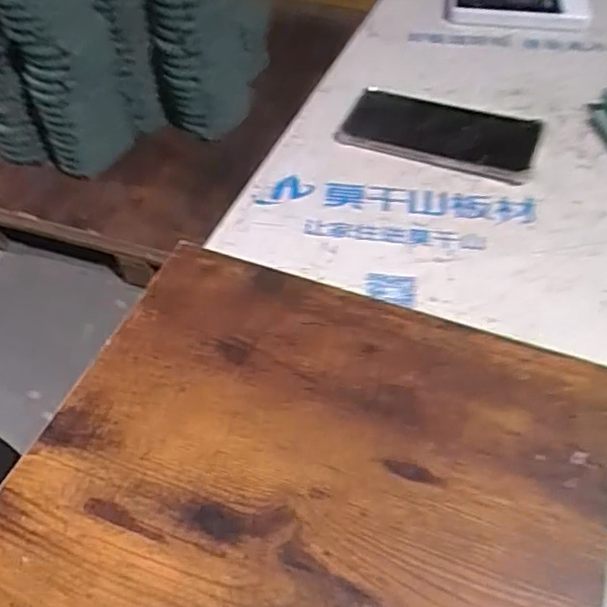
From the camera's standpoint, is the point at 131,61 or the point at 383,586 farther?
the point at 131,61

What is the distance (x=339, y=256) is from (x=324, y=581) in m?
0.23

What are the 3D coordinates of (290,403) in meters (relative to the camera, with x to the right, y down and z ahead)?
(-0.008, 0.061, 0.389)

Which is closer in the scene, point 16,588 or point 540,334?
point 16,588

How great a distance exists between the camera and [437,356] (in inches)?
15.91

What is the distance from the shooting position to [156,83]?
1.41m

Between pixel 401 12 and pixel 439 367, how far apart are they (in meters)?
0.42

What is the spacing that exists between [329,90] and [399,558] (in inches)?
15.91

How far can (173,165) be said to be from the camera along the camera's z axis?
1.50 m

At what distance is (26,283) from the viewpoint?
1485 mm

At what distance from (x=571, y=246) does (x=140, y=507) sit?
1.131 feet

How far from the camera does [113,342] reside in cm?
42.0

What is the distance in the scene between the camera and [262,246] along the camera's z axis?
47.1cm

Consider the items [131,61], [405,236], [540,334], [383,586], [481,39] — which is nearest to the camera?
[383,586]

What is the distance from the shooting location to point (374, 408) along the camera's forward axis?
0.38 m

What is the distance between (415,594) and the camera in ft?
1.05

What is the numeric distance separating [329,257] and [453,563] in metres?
0.23

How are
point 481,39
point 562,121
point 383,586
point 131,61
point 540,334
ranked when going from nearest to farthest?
point 383,586 → point 540,334 → point 562,121 → point 481,39 → point 131,61

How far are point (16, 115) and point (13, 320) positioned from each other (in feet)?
1.48

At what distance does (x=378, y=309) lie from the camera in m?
0.43

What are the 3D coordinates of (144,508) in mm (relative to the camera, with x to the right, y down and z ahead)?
(-88, 113, 349)

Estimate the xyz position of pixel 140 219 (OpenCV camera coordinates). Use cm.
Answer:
(-37.8, -19.6, 147.3)
